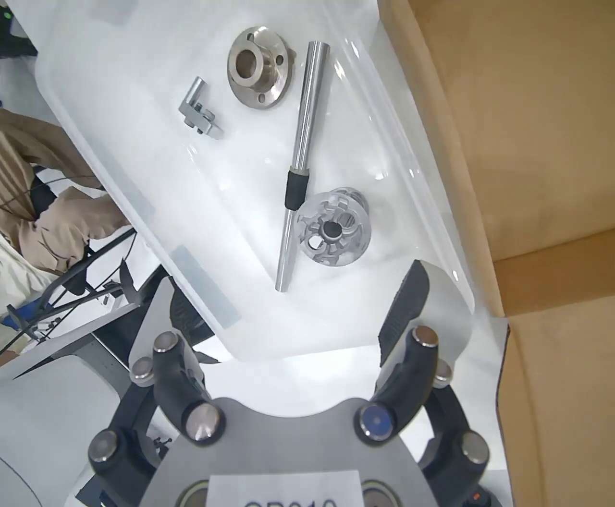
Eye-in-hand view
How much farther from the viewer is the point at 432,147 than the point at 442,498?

11.1 cm

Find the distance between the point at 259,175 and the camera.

23.7 cm

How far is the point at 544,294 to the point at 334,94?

20.8 cm

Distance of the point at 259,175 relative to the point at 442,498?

24.3 cm

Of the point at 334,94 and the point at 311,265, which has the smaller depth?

the point at 334,94

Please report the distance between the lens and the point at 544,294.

14.3 cm

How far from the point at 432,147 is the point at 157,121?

27.7 cm

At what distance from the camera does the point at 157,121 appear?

24.8 cm

